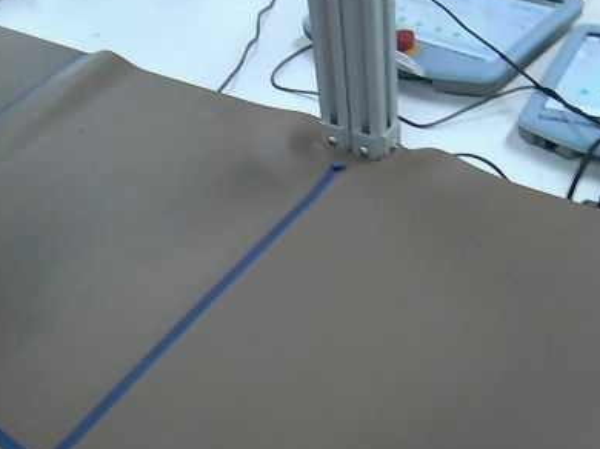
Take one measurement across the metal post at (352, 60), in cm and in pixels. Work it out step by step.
Actual span ≈ 6.3 cm
Endpoints: (316, 62), (394, 59)
Span in the image = √((394 - 316)² + (62 - 59)²) = 78 px
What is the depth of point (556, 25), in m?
0.85
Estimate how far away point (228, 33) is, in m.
1.04
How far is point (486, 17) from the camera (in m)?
0.88
